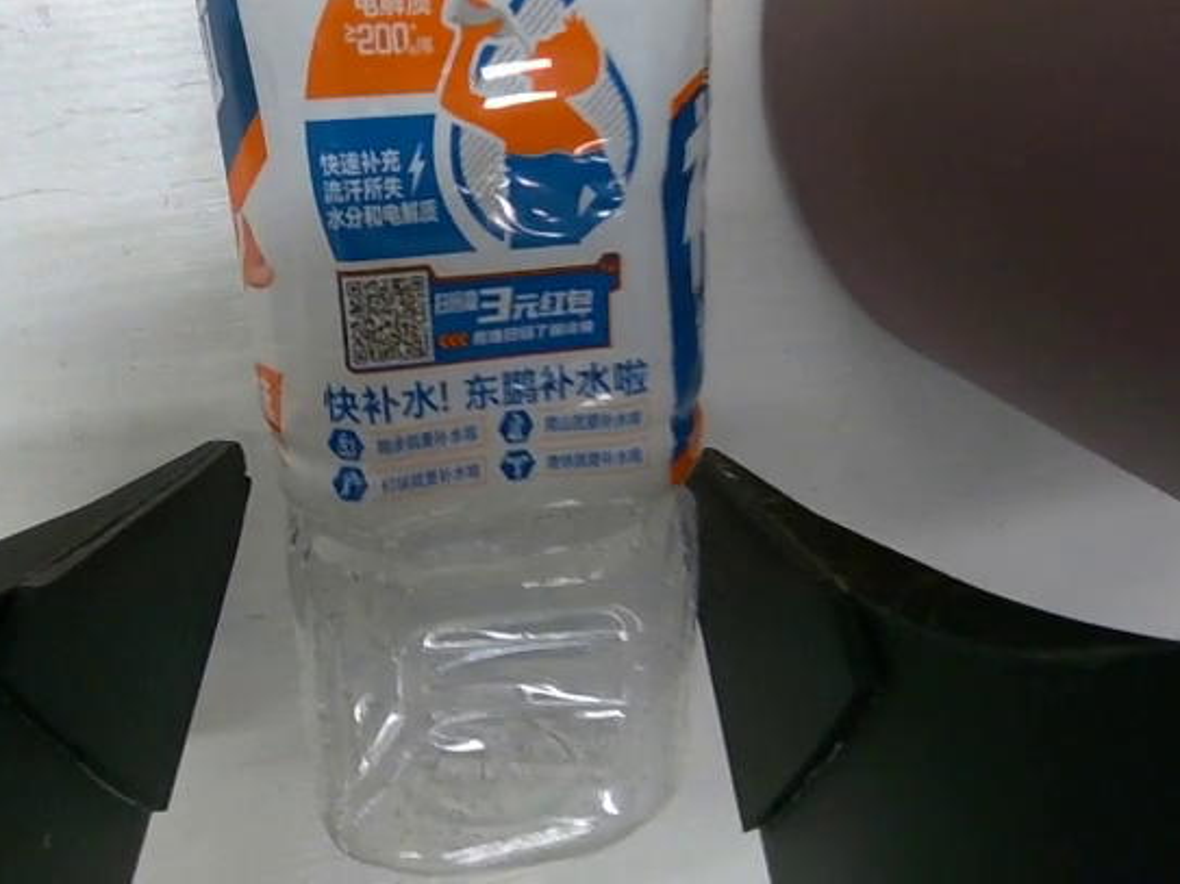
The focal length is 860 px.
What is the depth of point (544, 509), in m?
0.11
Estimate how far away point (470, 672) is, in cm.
12.5
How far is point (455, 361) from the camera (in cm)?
10.1
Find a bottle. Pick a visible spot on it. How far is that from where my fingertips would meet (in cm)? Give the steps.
Where the fingertips would meet: pixel (456, 467), depth ≈ 14.9 cm
Bottle: pixel (453, 27), depth ≈ 9.1 cm
Ahead = object depth - fingertip depth = 9.1 - 14.9 = -5.8 cm
Right of the fingertips ≈ 0.2 cm
Down from the fingertips ≈ -5.4 cm
Straight-line distance = √(ahead² + right² + down²) = √((-5.8)² + 0.2² + (-5.4)²) = 7.9 cm
